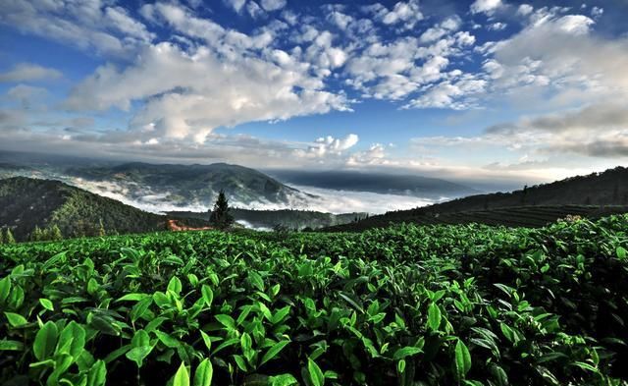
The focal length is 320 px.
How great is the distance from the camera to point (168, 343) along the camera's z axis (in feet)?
5.12

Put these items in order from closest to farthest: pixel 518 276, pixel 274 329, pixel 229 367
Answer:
pixel 229 367, pixel 274 329, pixel 518 276

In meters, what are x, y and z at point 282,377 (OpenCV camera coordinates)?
(-0.15, 0.84, 1.44)

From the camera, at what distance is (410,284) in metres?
2.98

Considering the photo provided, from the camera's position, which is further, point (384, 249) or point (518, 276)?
point (384, 249)

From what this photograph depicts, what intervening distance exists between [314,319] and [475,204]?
73.2 metres

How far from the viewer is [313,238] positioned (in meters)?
10.3

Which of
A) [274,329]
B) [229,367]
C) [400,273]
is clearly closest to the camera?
[229,367]

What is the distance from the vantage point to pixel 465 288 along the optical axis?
125 inches

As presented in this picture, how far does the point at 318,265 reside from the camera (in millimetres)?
3408

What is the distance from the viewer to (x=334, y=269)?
119 inches

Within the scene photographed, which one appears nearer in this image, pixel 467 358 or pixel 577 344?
pixel 467 358

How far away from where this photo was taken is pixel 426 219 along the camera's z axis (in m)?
39.8

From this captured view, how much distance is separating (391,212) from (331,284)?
63.4m

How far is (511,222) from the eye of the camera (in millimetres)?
29984

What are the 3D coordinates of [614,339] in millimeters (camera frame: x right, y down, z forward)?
(2505, 1218, 2633)

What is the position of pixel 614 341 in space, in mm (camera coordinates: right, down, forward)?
(2501, 1232, 2629)

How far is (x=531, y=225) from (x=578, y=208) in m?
8.63

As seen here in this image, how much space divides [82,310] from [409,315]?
2169mm

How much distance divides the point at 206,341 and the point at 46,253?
5405 mm

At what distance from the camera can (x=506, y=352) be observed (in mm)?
2043

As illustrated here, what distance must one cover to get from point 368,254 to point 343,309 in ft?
14.3
